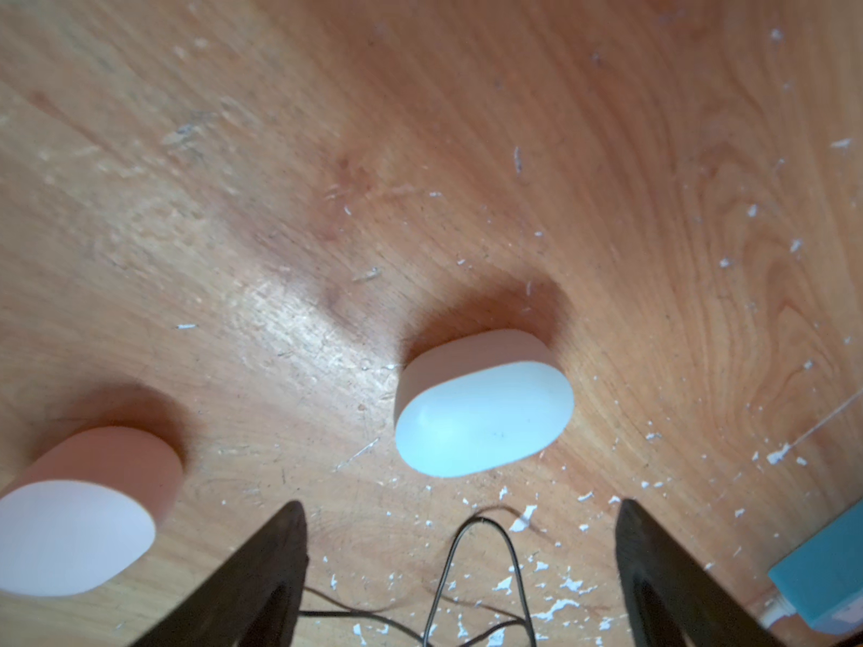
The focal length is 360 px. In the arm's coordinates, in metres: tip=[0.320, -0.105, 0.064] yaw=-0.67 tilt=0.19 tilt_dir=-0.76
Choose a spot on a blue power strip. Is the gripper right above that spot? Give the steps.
Blue power strip: at (838, 578)
Spot straight below the gripper: (444, 446)
Error right in the picture: about 0.249 m
Error up in the picture: about -0.158 m
Picture right, in the arm's axes = (cos(yaw), sin(yaw)) = (cos(-0.67), sin(-0.67)) = (0.784, -0.621)
Picture up, in the arm's axes = (-sin(yaw), cos(yaw)) = (0.621, 0.784)
Move = error right * picture right + error up * picture up = 0.249 * (0.784, -0.621) + (-0.158) * (0.621, 0.784) = (0.097, -0.279) m
New position = tip + move = (0.320, -0.105) + (0.097, -0.279) = (0.417, -0.384) m
Distance to move = sqrt(0.097^2 + (-0.279)^2) = 0.295 m
Lined up (within 0.02 m)? 0.295 >= 0.02, so no
